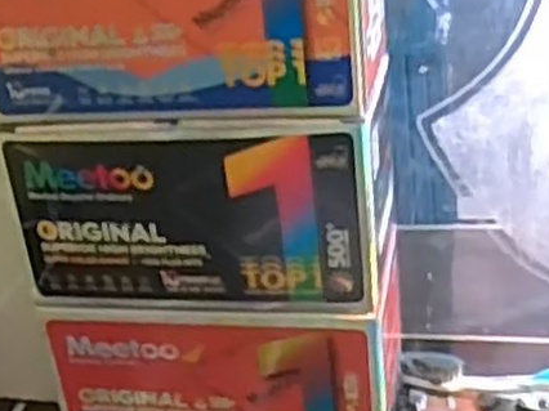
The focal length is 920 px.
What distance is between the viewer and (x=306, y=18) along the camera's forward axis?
379 mm

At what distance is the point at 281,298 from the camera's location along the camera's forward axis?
43.5 centimetres

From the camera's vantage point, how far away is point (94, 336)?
471 mm

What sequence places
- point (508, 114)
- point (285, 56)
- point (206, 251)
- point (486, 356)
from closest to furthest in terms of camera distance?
point (285, 56), point (206, 251), point (508, 114), point (486, 356)

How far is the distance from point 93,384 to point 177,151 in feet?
0.489

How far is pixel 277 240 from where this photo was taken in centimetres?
41.9

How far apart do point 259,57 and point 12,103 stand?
0.390 ft

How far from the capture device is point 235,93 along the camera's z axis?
39.6 cm

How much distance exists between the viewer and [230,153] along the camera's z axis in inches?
15.99

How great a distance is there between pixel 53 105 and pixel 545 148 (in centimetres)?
25.1

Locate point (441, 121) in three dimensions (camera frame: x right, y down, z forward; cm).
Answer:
(8.8, -4.4, 49.4)

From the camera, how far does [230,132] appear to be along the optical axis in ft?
1.322

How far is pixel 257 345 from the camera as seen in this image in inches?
17.71

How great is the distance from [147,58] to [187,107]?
0.028m

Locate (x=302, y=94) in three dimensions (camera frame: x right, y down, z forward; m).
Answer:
(0.012, -0.047, 0.393)

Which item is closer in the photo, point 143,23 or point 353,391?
point 143,23

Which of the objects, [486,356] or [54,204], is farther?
[486,356]

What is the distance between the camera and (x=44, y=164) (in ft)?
1.401

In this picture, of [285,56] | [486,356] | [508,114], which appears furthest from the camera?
[486,356]

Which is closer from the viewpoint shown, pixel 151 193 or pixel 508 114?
pixel 151 193

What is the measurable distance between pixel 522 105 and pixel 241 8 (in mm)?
174

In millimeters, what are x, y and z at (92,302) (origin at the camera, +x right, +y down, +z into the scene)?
(-92, 49, 462)

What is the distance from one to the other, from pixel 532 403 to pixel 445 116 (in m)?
0.160
